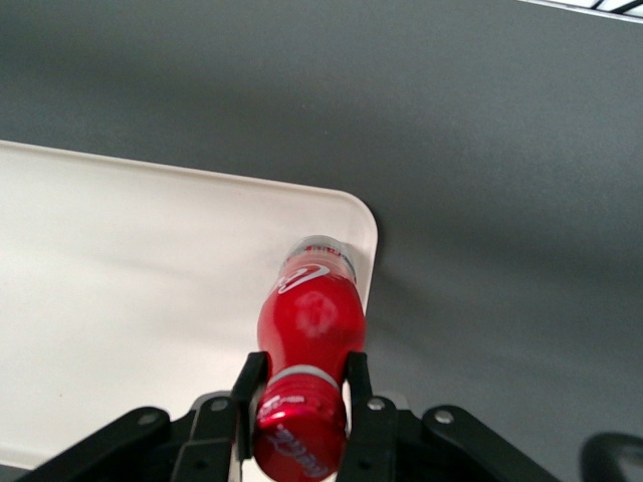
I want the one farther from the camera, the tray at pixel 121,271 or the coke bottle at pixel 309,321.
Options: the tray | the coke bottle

the tray

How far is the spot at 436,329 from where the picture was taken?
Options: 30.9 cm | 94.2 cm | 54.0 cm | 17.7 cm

30.9 cm

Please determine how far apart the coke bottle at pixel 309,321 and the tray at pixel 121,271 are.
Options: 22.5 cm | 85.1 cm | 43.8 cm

22.5 cm

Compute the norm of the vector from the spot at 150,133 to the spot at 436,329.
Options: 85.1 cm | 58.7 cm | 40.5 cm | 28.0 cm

28.0 cm

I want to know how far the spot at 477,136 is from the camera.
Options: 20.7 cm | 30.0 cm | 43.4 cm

30.0 cm

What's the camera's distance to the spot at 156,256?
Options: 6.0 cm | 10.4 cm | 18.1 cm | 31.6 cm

31.6 cm

